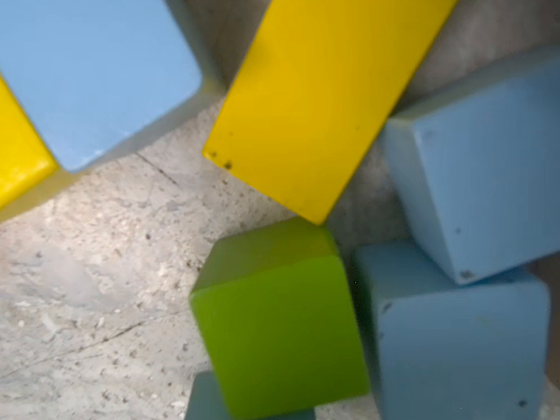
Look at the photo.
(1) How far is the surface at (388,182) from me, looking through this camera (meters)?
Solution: 0.096 m.
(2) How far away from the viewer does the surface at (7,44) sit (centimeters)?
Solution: 6.0 cm.
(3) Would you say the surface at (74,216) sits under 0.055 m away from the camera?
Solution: No.
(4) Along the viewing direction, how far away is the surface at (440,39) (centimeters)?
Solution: 9.0 cm.
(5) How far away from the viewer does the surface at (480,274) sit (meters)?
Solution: 0.071 m.
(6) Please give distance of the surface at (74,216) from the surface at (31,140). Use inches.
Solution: 1.5 in.
